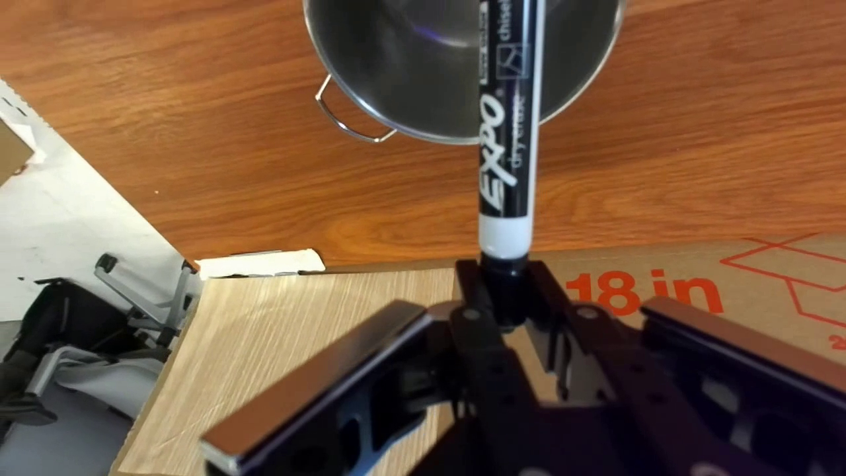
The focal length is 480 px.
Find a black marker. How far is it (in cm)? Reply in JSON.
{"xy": [505, 152], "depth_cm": 13.9}
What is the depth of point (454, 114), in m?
0.186
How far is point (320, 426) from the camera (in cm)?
9.3
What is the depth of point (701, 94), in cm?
22.3
